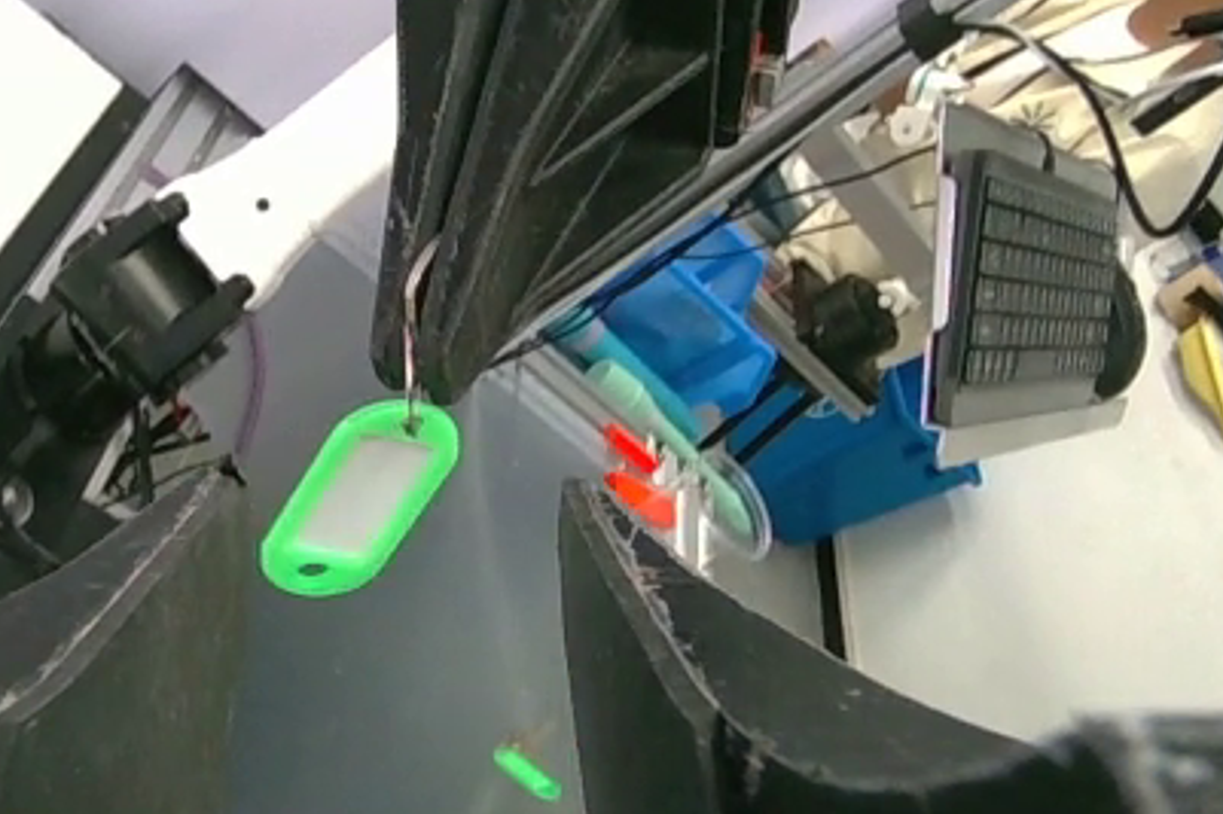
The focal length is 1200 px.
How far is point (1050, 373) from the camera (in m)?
0.74
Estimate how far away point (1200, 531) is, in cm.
227.1
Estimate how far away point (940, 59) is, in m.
0.72
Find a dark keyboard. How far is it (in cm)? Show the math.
Pixel: (1032, 269)
Edge pixels: (1014, 415), (1044, 170)
Size in the image = √((1044 − 1014)² + (415 − 170)²) = 247 px
Real size ≈ 14.3 cm
Depth = focal length × real size ÷ size in the image = 1200 × 14.3 ÷ 247 = 69.5 cm
